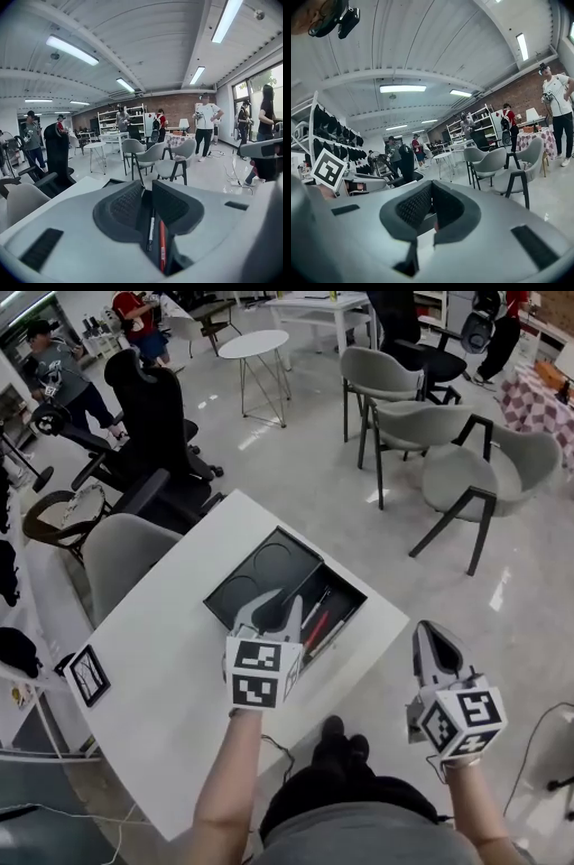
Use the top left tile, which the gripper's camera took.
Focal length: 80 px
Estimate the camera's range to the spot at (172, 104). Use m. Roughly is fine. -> 3.80 m
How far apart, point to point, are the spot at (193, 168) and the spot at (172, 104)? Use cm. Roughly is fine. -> 335 cm
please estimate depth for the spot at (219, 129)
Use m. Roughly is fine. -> 3.08 m
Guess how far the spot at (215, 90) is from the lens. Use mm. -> 2723 mm
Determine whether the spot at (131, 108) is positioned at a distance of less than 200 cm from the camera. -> no
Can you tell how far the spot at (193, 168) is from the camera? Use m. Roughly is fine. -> 1.60 m
